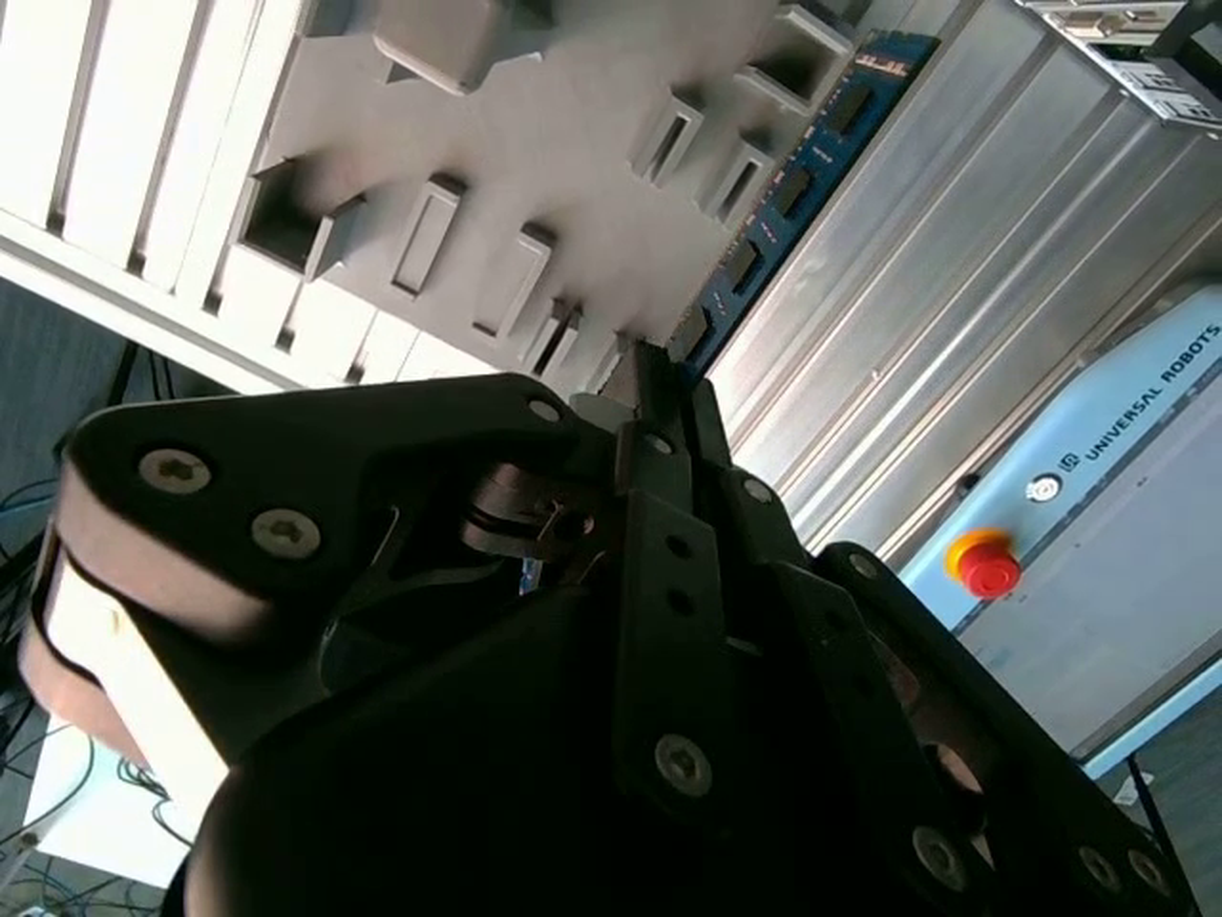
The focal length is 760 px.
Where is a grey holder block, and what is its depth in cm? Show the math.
Position in the image: (673, 132)
Edges: (645, 178), (688, 101)
Span in the image = √((688 − 645)² + (178 − 101)²) = 88 px
Actual span ≈ 3.8 cm
Distance from the camera = focal length × actual span / span in the image = 760 × 3.8 / 88 = 32.8 cm
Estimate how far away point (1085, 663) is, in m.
0.458
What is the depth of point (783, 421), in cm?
41.1
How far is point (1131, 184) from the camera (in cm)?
34.4
